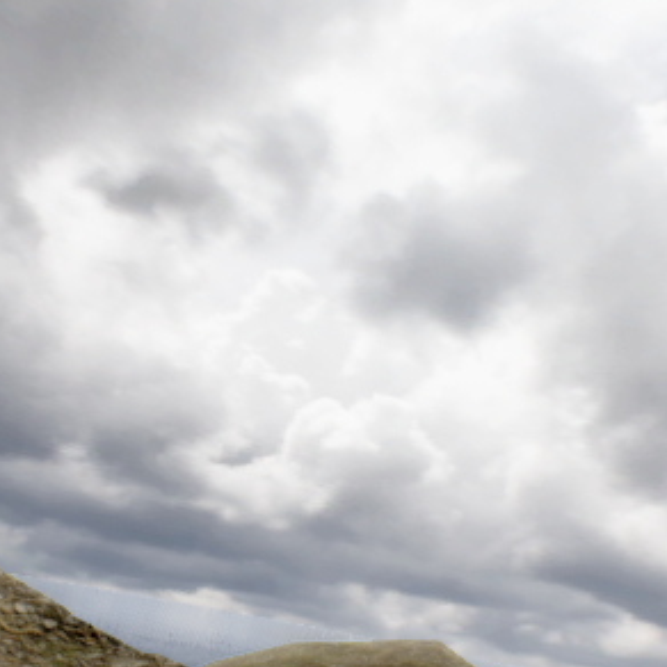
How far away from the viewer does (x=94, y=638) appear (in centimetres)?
3455

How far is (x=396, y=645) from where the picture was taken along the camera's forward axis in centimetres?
1345

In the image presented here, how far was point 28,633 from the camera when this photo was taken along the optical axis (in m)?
32.6

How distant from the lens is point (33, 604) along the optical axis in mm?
34929
